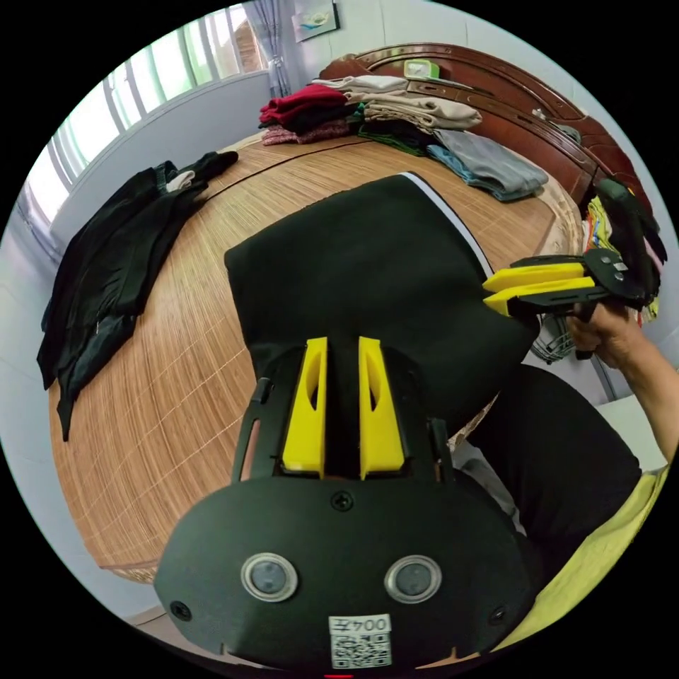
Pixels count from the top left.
### distance from camera to the point at x=300, y=514? A rough figure will do. Tell me briefly.
43 millimeters or so.

### Between the point at x=196, y=431 and the point at x=179, y=382, what's the distance? A rough figure will do. Tell me briefly.
roughly 89 millimeters

### Measure how much further back the point at x=183, y=262 is relative to the point at x=197, y=492. A rough figure will do. Tell me briefly.
Estimated 177 millimeters.

### How far is the point at x=221, y=245 away from the point at x=300, y=514? A rough figure will do. Tell me briefly.
approx 497 millimeters

### Compute the depth of the point at x=179, y=382 in camera coordinates. A rough figure will do. Tell me briefly.
Close to 255 millimeters.

